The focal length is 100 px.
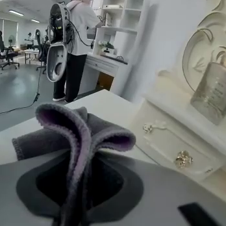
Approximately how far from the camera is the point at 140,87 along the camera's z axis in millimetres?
1531

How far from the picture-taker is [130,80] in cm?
172.2

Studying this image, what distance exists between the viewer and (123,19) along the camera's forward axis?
3.783 feet

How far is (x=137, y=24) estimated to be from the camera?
119.0 centimetres

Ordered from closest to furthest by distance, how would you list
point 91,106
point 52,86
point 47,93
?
point 91,106 < point 47,93 < point 52,86

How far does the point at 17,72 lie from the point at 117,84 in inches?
100.10

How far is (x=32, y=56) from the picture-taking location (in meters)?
2.35

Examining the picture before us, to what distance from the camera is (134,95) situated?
5.386 feet

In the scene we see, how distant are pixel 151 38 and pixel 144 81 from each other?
0.66 m

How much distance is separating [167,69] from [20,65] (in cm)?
367.1

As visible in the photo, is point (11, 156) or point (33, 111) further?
point (33, 111)

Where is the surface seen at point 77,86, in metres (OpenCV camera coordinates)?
(-0.442, -0.346, 1.161)

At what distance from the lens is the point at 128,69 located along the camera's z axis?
1534 millimetres

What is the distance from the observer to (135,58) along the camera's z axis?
1.54m

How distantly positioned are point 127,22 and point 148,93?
179.1 centimetres

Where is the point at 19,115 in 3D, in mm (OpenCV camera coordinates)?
(-1146, 64, 857)

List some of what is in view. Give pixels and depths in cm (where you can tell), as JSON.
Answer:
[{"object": "tabletop", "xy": [105, 105], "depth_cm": 24.3}, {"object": "glass bottle", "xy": [215, 89]}, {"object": "cloth", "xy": [76, 126]}]

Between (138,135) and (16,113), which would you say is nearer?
(138,135)
